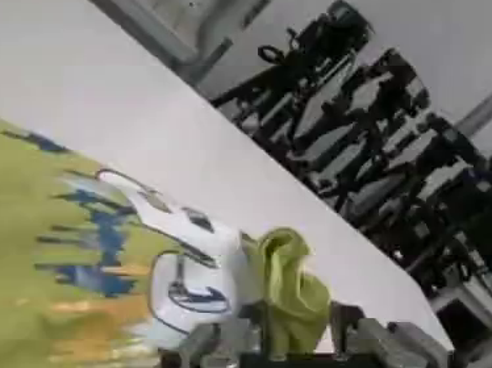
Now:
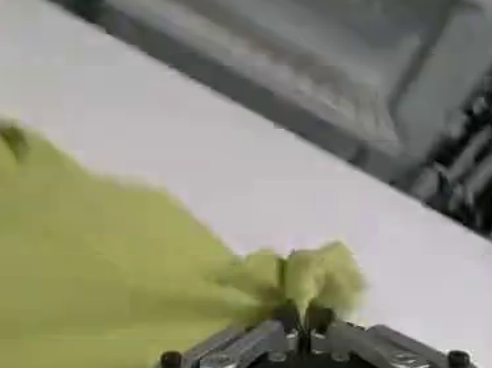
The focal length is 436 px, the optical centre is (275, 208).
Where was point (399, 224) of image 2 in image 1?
[99, 44]
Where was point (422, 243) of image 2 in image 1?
[121, 69]
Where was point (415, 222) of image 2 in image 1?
[127, 56]
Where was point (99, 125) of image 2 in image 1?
out of view
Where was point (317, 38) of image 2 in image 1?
out of view
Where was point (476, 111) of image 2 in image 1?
[284, 51]
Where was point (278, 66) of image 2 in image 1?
out of view
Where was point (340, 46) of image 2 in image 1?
out of view
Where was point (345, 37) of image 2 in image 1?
out of view
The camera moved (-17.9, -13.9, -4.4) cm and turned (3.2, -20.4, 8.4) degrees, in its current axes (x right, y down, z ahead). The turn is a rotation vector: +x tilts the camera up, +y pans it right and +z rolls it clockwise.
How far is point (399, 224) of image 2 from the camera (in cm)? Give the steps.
Same point in image 1: (99, 44)
Lens distortion: small
Corrected for the turn = (99, 44) rotated by (-3.2, 20.4, -8.4) degrees = (246, 97)
Shift in x = 246 - 399 = -153 px
Pixels from centre = 246 - 275 = -29 px
Depth = (focal length * move right - pixels from centre * move ahead) / shift = (436 * (-17.9) - (-29) * (-4.4)) / (-153) = (-7804.4 - 127.6) / (-153) = -7932 / (-153) = 51.8 cm
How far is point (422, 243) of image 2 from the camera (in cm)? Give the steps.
Same point in image 1: (121, 69)
Lens distortion: small
Corrected for the turn = (121, 69) rotated by (-3.2, 20.4, -8.4) degrees = (268, 114)
Shift in x = 268 - 422 = -154 px
Pixels from centre = 268 - 275 = -7 px
Depth = (focal length * move right - pixels from centre * move ahead) / shift = (436 * (-17.9) - (-7) * (-4.4)) / (-154) = (-7804.4 - 30.8) / (-154) = -7835.2 / (-154) = 50.9 cm
